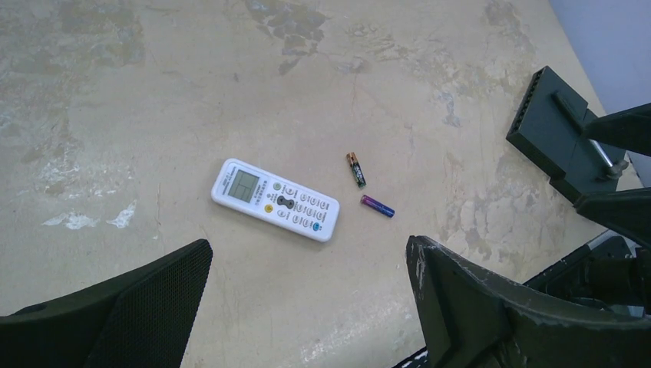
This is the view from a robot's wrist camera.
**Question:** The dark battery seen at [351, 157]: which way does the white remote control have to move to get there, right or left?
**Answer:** right

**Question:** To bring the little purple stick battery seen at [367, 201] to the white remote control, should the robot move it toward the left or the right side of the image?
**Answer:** left

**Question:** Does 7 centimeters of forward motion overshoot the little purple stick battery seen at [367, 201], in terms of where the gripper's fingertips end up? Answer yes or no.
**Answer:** no

